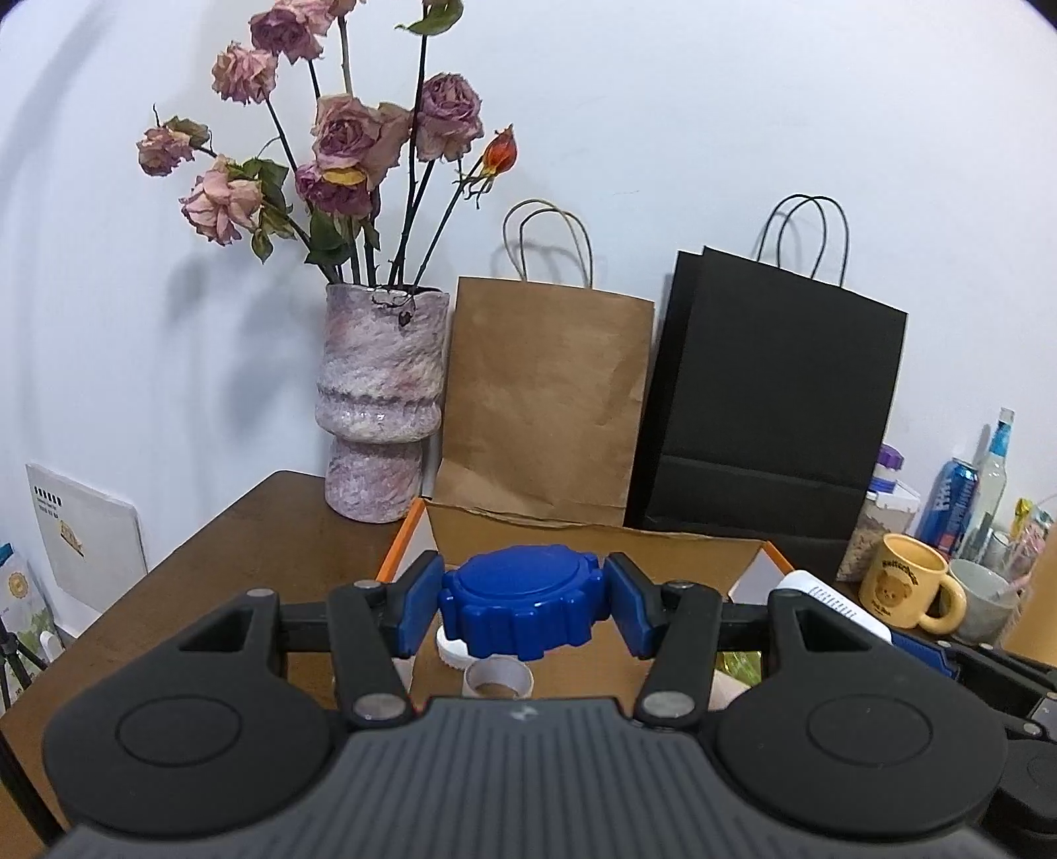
**Using a heat-style depth colormap where near is light and far is dark, would the small white cap @ (453, 651) or the round blue ribbed lid @ (519, 600) be the darker patch? Select the round blue ribbed lid @ (519, 600) or the small white cap @ (453, 651).
A) the small white cap
B) the round blue ribbed lid**
A

**To grab the black paper bag @ (776, 368), should the gripper move toward the right or left side of the image?
A) left
B) right**
B

